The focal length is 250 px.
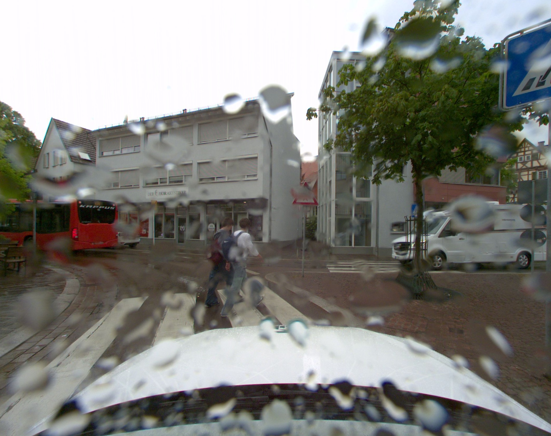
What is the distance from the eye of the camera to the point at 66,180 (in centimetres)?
2452

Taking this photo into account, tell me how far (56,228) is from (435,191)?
21800mm

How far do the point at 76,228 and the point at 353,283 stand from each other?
542 inches

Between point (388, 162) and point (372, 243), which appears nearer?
point (388, 162)

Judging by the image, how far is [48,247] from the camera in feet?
45.4

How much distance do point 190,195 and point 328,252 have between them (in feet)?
33.5

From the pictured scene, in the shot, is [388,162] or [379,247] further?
[379,247]

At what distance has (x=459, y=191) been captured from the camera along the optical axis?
52.6 ft

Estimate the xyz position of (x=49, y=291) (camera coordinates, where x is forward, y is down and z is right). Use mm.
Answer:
(6099, 1727, -5326)

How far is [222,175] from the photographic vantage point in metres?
17.3

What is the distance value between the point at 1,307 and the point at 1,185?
8913 mm

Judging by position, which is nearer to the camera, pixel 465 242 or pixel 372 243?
pixel 465 242

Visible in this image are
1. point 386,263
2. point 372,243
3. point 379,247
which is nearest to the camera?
point 386,263

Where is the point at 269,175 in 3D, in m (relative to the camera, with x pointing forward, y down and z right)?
(17.05, -2.76, -0.35)

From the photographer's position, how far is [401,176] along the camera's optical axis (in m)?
8.07

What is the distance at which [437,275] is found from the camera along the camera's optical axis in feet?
26.0

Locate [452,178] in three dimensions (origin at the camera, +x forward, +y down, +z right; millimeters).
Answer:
(16129, -2497, 11358)

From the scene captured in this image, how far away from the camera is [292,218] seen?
2169cm

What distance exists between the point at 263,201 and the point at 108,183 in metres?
14.1

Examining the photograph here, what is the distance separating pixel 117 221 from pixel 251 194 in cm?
801

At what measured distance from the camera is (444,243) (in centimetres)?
986

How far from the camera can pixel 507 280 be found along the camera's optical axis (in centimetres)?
197

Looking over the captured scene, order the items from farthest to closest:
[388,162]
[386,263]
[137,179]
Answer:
[137,179]
[386,263]
[388,162]
